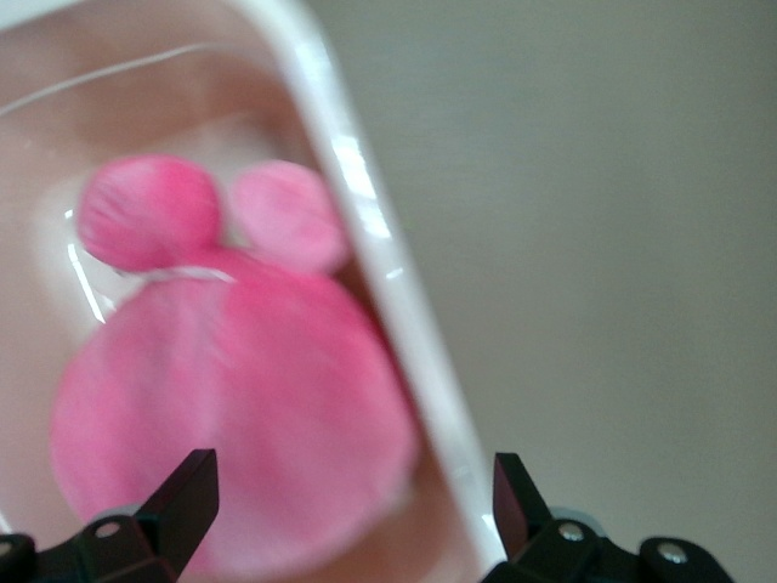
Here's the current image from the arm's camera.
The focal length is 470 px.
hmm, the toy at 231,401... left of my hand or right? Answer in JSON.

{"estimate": "left"}

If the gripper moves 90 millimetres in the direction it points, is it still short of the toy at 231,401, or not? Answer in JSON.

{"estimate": false}

